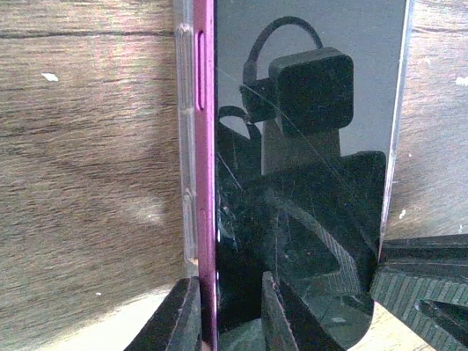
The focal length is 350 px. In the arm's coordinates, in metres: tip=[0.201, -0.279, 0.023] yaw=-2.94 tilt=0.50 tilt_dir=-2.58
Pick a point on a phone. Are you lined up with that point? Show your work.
Phone: at (299, 39)
Where the gripper would land: (226, 291)
Error right in the image ≈ 0.025 m
Error up in the image ≈ 0.068 m
Image right, in the arm's axes = (cos(yaw), sin(yaw)) = (cos(-2.94), sin(-2.94)) = (-0.980, -0.200)
Image up, in the arm's axes = (-sin(yaw), cos(yaw)) = (0.200, -0.980)
Move = error right × image right + error up × image up = 0.025 × (-0.980, -0.200) + 0.068 × (0.200, -0.980) = (-0.011, -0.072) m
Target = tip + move = (0.201, -0.279) + (-0.011, -0.072) = (0.190, -0.351) m
Distance to move = √((-0.011)² + (-0.072)²) = 0.073 m
Lined up (within 0.02 m)? 0.073 ≥ 0.02, so no
